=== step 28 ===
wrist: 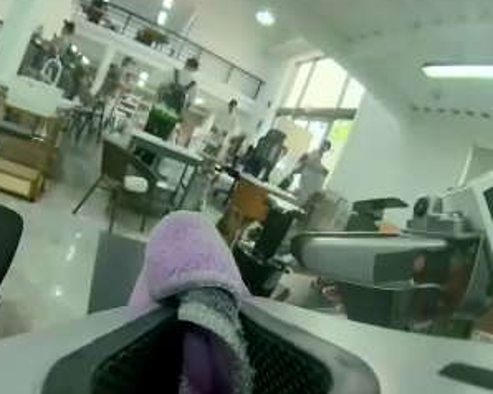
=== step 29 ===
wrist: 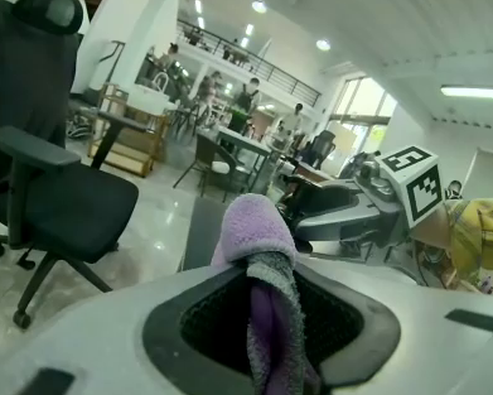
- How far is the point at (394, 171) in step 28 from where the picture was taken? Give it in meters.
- about 4.18 m
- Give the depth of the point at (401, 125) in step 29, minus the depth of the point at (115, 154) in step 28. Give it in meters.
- 2.07 m
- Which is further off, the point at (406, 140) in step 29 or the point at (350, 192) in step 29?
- the point at (406, 140) in step 29
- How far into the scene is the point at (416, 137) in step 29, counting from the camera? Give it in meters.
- about 3.27 m
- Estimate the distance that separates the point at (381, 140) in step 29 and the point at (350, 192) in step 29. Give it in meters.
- about 5.41 m
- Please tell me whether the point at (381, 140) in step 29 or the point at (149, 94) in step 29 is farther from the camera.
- the point at (381, 140) in step 29
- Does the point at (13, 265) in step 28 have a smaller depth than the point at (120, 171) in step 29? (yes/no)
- yes
